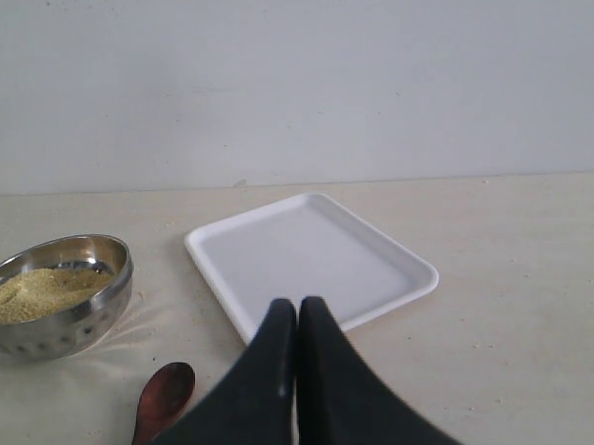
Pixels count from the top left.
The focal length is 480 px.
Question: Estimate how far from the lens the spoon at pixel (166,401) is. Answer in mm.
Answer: ~375 mm.

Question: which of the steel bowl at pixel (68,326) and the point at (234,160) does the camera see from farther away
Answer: The point at (234,160).

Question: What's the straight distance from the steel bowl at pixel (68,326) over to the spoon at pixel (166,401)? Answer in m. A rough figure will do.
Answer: ~0.10 m.

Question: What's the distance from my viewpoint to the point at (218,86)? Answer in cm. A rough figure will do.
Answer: ~65 cm.

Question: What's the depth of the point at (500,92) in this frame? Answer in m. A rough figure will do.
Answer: ~0.59 m.

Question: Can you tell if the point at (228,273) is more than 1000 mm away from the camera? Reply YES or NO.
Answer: NO.

